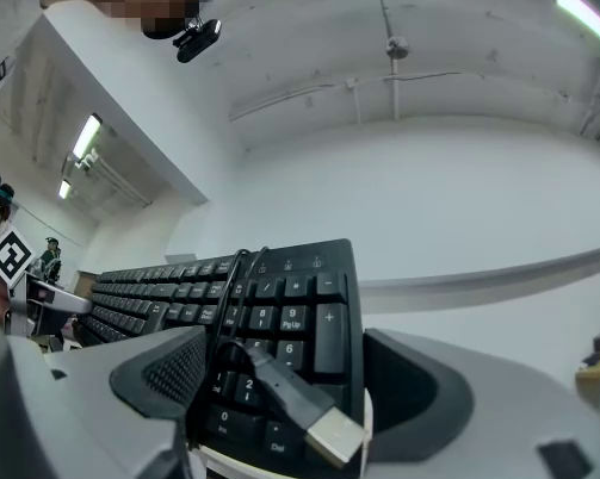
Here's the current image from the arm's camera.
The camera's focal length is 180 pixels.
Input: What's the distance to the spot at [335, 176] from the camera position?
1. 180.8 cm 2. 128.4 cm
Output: 2.
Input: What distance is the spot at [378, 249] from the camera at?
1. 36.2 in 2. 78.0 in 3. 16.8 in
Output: 1.
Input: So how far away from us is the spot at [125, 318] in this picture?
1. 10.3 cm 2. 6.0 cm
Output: 1.
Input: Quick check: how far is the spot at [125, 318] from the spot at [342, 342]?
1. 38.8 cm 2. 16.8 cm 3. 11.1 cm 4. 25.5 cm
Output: 2.
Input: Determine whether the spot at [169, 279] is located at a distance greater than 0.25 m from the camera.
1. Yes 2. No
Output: 2.
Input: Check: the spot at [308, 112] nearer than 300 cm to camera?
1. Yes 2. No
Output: 1.
